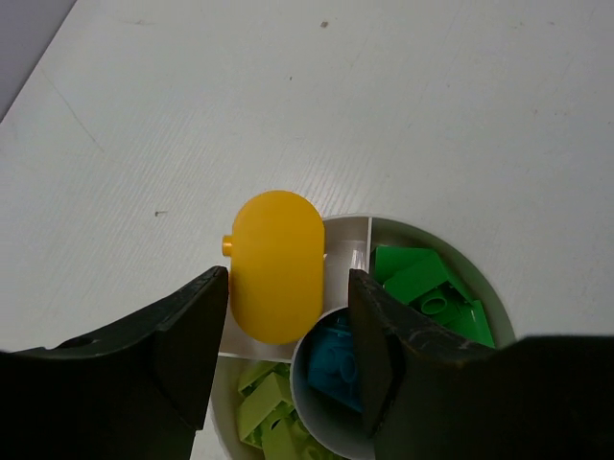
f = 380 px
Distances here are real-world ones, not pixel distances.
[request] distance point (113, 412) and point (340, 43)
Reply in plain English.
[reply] A straight line from point (113, 412) to point (340, 43) would be 31.5 cm long.
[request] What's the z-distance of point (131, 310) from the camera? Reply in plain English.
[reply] The depth at point (131, 310) is 28.4 cm.
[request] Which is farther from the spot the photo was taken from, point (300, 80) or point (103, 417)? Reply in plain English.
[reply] For point (300, 80) versus point (103, 417), the deeper object is point (300, 80).
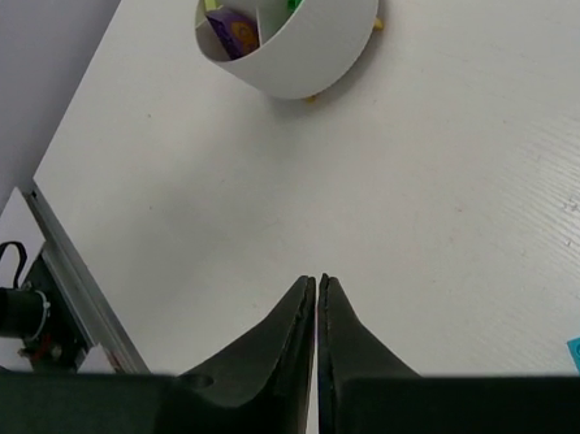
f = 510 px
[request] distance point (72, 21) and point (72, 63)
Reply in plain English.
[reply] A straight line from point (72, 21) to point (72, 63) would be 6.5 cm long.
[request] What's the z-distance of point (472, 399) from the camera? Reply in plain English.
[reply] The depth at point (472, 399) is 3.2 cm.
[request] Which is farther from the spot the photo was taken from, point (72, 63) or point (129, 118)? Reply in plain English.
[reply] For point (72, 63) versus point (129, 118), the deeper object is point (72, 63).
